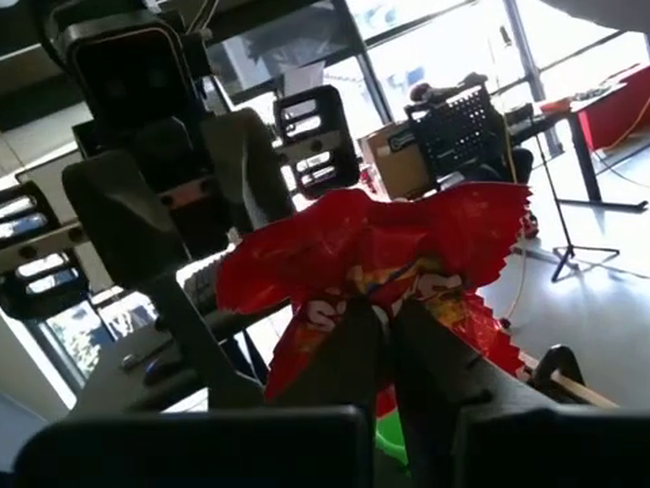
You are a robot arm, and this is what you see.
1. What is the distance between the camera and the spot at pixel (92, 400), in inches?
43.5 in or so.
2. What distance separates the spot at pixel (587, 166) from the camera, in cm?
Depth: 305.7 cm.
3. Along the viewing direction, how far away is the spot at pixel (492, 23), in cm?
398.2 cm, roughly.
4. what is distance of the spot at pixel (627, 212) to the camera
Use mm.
That's 2785 mm.
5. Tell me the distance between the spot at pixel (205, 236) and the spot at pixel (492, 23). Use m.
About 4.575 m.
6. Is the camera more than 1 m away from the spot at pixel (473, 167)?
yep
